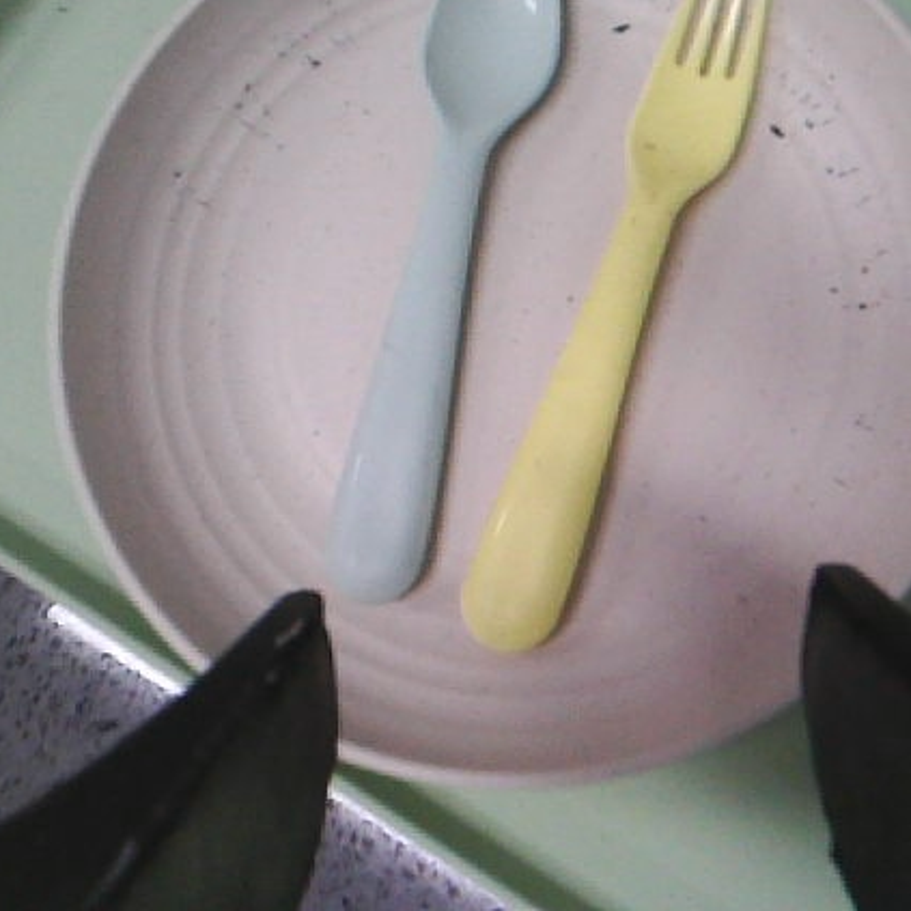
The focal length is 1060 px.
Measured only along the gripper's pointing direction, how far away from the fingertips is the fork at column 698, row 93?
Approximately 0.157 m.
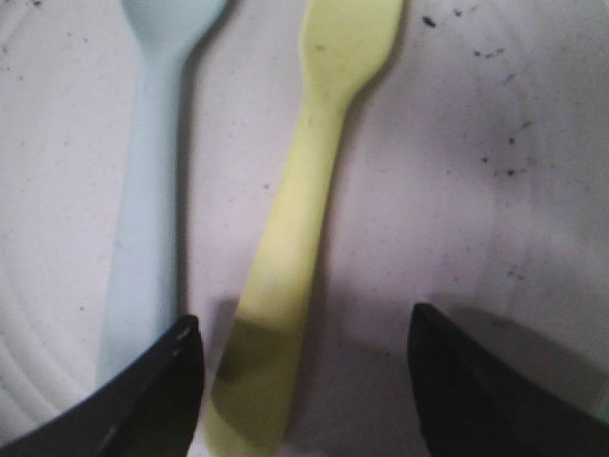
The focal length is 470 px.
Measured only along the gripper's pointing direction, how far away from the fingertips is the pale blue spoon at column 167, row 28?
Approximately 0.038 m.
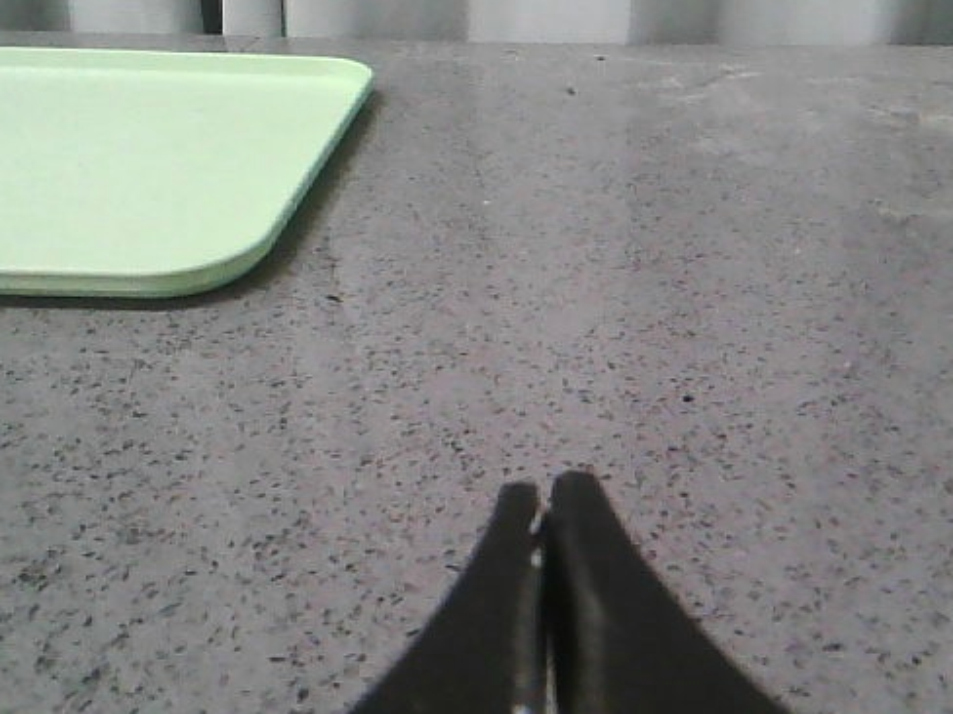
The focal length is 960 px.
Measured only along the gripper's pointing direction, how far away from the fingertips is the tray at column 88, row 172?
Approximately 0.297 m.
